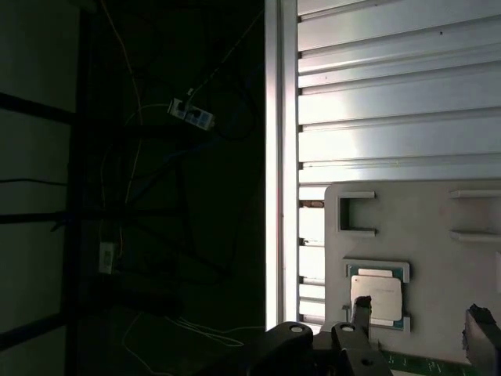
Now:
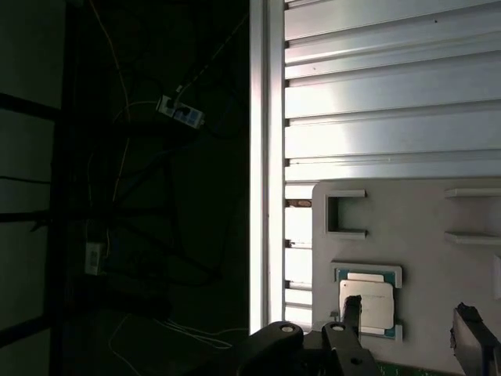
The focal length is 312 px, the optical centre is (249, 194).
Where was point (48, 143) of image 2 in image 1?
[63, 146]
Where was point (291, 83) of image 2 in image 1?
[304, 91]
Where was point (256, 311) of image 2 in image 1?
[272, 305]
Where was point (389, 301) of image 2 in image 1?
[397, 295]
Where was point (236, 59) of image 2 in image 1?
[246, 62]
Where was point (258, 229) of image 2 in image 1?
[274, 228]
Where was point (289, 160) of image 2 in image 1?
[302, 163]
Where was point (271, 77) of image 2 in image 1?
[285, 85]
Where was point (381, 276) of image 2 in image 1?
[390, 272]
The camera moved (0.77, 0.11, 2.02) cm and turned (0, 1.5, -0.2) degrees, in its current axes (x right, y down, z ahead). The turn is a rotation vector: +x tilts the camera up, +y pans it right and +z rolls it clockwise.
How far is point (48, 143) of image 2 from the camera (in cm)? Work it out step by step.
Same point in image 1: (63, 146)
Lens distortion: small
Corrected for the turn = (63, 146) rotated by (0, -1.5, 0.2) degrees = (52, 145)
Disparity in x = 52 - 48 = 4 px, too small to triangulate
Depth by eye ≈ 137.7 cm
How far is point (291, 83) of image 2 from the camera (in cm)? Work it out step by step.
Same point in image 1: (304, 91)
Lens distortion: small
Corrected for the turn = (304, 91) rotated by (0, -1.5, 0.2) degrees = (296, 92)
Disparity in y = 92 - 83 = 9 px, too small to triangulate
Depth by eye ≈ 28.5 cm
